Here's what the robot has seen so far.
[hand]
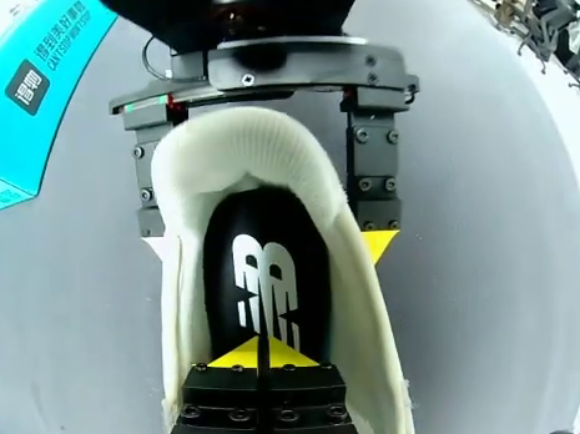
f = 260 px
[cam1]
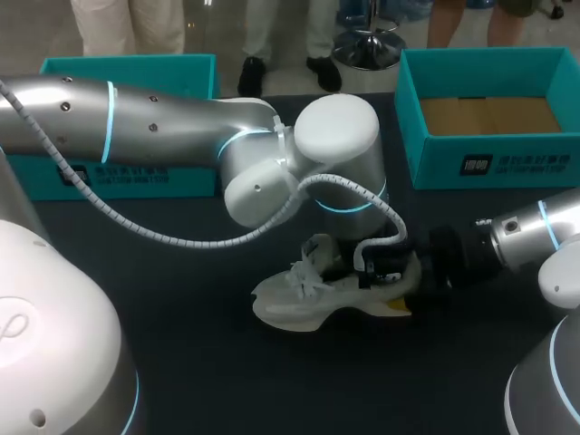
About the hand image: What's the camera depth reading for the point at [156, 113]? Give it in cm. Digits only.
9.7
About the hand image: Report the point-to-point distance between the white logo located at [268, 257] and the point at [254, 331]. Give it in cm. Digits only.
3.5
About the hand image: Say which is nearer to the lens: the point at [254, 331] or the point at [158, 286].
point at [254, 331]
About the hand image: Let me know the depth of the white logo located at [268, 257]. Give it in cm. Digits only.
11.7
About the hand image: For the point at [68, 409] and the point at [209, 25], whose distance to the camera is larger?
point at [68, 409]
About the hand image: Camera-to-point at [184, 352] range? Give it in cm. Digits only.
7.8
